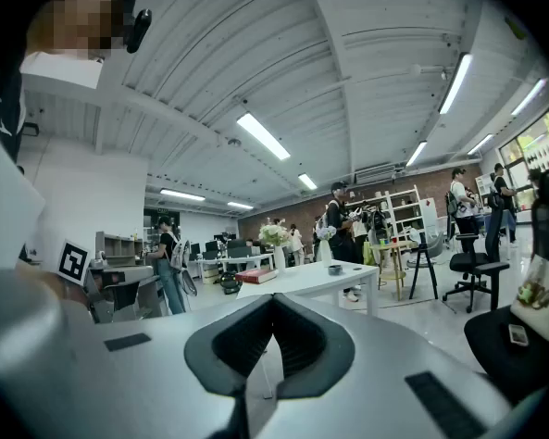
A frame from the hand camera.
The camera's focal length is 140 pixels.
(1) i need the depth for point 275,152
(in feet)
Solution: Point 275,152 appears at a camera distance of 7.4ft.
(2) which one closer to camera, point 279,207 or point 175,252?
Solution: Of point 279,207 and point 175,252, nearest the camera position is point 175,252.
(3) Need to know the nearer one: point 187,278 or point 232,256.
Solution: Of point 232,256 and point 187,278, the one nearer the lens is point 187,278.
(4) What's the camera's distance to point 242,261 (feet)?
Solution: From the lens, point 242,261 is about 9.8ft away.
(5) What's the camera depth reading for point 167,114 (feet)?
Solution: Along the camera's viewing axis, point 167,114 is 4.2ft out.
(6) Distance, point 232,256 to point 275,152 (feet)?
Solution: The 3D distance between point 232,256 and point 275,152 comes to 8.0ft.
